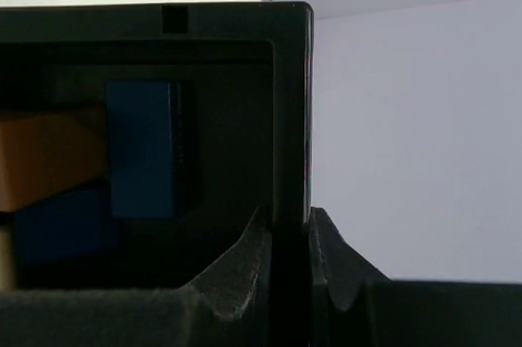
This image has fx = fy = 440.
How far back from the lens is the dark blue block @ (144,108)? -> 15.1 centimeters.
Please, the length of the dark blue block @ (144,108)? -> 4.8 centimeters.
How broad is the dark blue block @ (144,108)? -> 2.5 centimeters.
